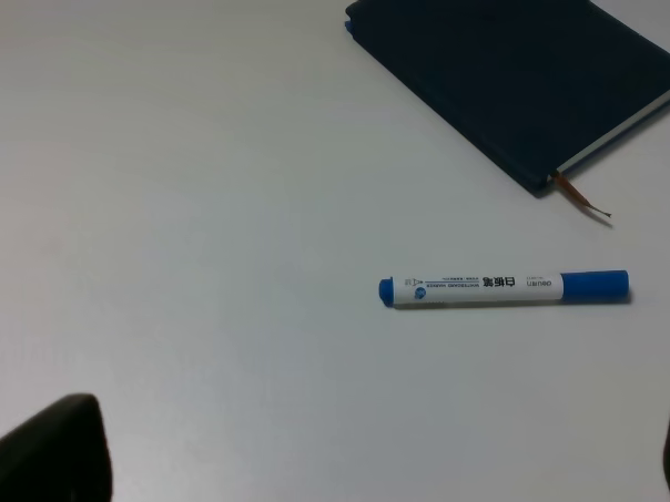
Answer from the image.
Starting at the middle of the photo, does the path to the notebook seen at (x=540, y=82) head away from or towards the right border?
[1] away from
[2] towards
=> 2
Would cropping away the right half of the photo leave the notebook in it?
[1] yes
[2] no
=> 2
